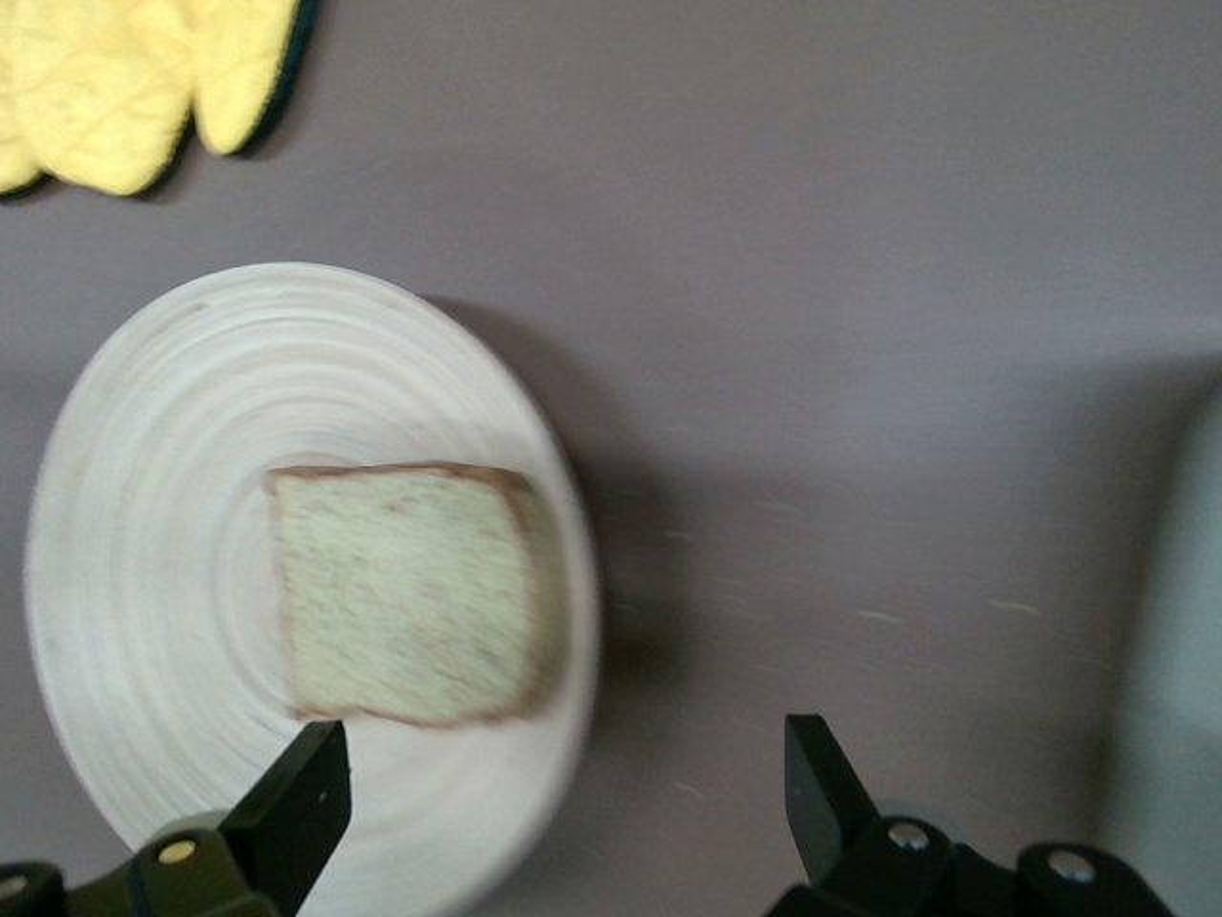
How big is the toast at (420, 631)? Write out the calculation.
Actual size ~ 11.6 cm
Endpoints: (417, 464), (423, 726)
Size in the image = sqrt((423 - 417)**2 + (726 - 464)**2) = 262 px
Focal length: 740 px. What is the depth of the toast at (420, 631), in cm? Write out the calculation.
Depth = focal length * actual size / size in the image = 740 * 11.6 / 262 = 32.8 cm
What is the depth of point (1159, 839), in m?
0.258
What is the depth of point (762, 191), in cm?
29.9
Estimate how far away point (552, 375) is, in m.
0.330
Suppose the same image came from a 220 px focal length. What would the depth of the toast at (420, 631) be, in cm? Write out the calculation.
Depth = focal length * actual size / size in the image = 220 * 11.6 / 262 = 9.7 cm
